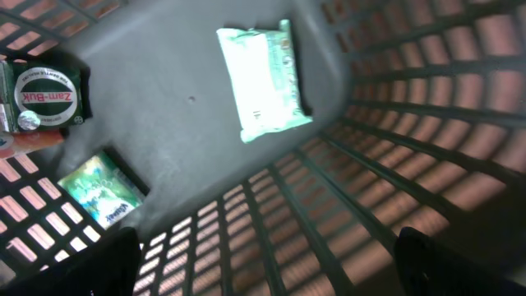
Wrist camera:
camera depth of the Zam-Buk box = 26 centimetres
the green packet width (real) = 7 centimetres
